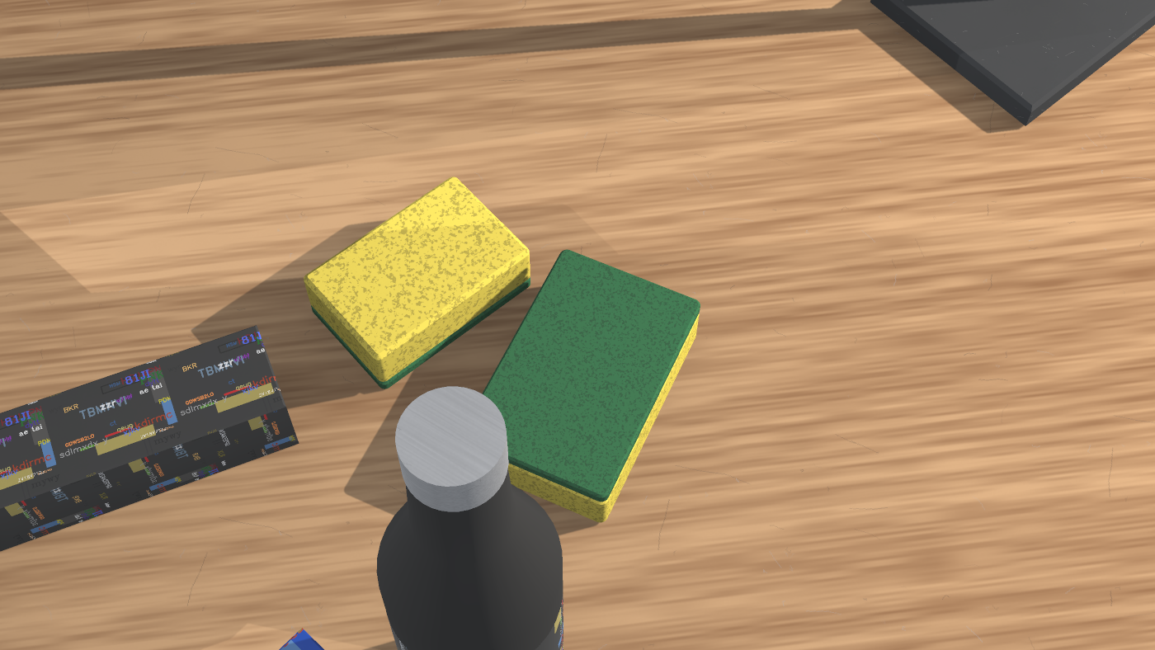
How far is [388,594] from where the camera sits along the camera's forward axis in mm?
480

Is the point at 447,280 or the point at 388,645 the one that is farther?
the point at 447,280

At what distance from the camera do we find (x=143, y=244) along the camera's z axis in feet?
2.348

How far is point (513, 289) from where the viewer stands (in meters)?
0.695

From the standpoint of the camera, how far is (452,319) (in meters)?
0.674

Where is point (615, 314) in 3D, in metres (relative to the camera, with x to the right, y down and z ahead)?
(0.017, -0.004, 0.665)

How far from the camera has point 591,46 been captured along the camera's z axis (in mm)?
778

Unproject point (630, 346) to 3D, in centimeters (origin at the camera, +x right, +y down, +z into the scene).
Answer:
(2.3, 0.9, 65.6)

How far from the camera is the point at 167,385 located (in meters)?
0.637

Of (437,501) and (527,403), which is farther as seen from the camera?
(527,403)

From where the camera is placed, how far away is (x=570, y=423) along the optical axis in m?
0.638

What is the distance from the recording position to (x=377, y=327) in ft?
2.164

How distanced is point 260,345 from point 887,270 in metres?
0.289

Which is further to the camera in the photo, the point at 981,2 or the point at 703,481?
the point at 981,2

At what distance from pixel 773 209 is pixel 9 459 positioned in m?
0.359

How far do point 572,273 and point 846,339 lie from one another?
0.423 feet

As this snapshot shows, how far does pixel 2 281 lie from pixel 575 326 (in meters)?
0.270
